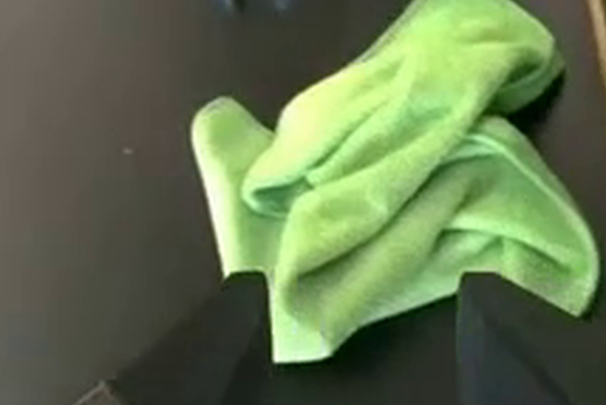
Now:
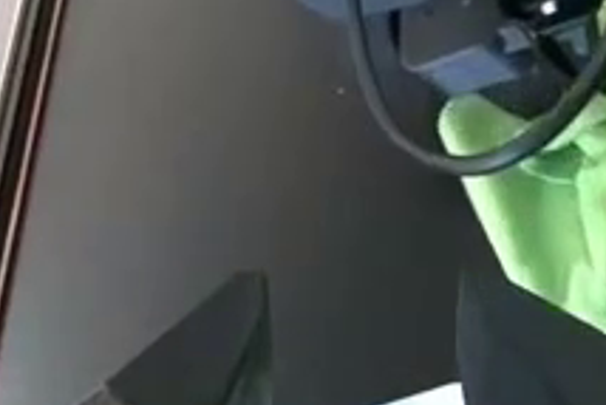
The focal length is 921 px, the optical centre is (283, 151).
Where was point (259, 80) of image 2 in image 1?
[45, 135]
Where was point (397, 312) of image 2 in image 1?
hidden
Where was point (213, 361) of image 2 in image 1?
on the gripper
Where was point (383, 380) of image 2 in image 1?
out of view
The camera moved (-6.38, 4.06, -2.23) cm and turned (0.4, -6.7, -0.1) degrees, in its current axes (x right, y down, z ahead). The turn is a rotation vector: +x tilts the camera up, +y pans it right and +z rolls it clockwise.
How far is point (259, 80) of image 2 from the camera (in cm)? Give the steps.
Match in image 1: (45, 135)
Lens distortion: small
With the camera's turn undone = (45, 135) rotated by (-0.4, 6.7, 0.1) degrees = (157, 141)
Parallax in x = 157 − 259 = -102 px
Pixels from centre = 157 − 283 = -126 px
Depth = (focal length × move right − pixels from centre × move ahead) / parallax = (921 × (-6.38) − (-126) × (-2.23)) / (-102) = (-5875.98 − 280.98) / (-102) = -6156.96 / (-102) = 60.4 cm
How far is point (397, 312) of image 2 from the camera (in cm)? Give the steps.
Match in image 1: hidden, so can't triangulate
Estimated depth ≈ 49.4 cm
